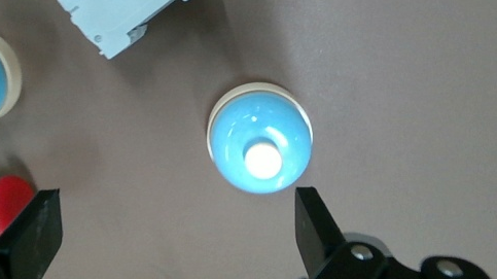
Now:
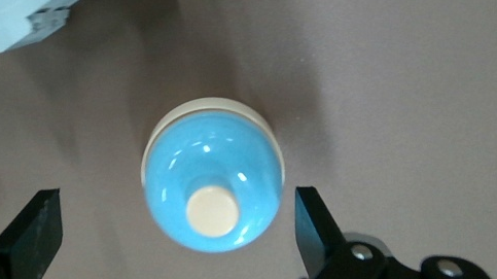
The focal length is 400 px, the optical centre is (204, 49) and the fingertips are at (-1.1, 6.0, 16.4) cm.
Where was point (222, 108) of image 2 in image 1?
[264, 89]
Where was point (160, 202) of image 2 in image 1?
[224, 158]
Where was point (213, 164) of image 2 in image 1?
[261, 129]
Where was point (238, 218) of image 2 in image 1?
[281, 165]
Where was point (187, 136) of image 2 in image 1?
[240, 111]
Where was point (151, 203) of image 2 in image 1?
[217, 160]
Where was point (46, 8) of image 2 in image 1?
[138, 26]
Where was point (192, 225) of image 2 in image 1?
[249, 172]
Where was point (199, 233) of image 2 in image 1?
[254, 177]
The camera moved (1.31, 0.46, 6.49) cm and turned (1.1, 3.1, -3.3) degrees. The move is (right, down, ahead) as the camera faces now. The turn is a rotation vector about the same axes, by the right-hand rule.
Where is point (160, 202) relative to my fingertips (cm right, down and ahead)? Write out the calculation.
Match in image 1: (224, 158)
Lens distortion: small
With the camera's turn undone = (224, 158) rotated by (-1.1, -3.1, 3.3) degrees = (196, 167)
Shift in x = 196 − 160 = 36 px
Pixels from centre = 196 − 204 = -8 px
Depth = (focal length × move right − pixels from centre × move ahead) ÷ shift = (400 × 1.31 − (-8) × 6.49) ÷ 36 = (524 − (-51.92)) ÷ 36 = 575.92 ÷ 36 = 16.0 cm
Right of the camera = (x − centre x) × depth ÷ focal length = (160 − 204) × 16.0 ÷ 400 = -1.8 cm
Down from the camera = (y − centre y) × depth ÷ focal length = (202 − 49) × 16.0 ÷ 400 = 6.1 cm
From the fingertips = (right, down, depth) − fingertips = (-1.8, 6.1, 16.0) − (-1.1, 6.0, 16.4) = (-0.7, 0.1, -0.4) cm
Between the fingers? yes
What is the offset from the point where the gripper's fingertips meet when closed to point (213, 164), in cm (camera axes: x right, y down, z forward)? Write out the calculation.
Match in image 1: (261, 129)
Lens distortion: small
With the camera's turn undone = (261, 129) rotated by (-1.1, -3.1, 3.3) degrees = (234, 139)
Shift in y = 139 − 164 = -25 px
Pixels from centre = 139 − 49 = 90 px
Depth = (focal length × move down − pixels from centre × move ahead) ÷ shift = (400 × 0.46 − 90 × 6.49) ÷ (-25) = (184 − 584.1) ÷ (-25) = -400.1 ÷ (-25) = 16.0 cm
Right of the camera = (x − centre x) × depth ÷ focal length = (213 − 204) × 16.0 ÷ 400 = 0.4 cm
Down from the camera = (y − centre y) × depth ÷ focal length = (164 − 49) × 16.0 ÷ 400 = 4.6 cm
From the fingertips = (right, down, depth) − fingertips = (0.4, 4.6, 16.0) − (-1.1, 6.0, 16.4) = (1.5, -1.4, -0.4) cm
Between the fingers? maybe
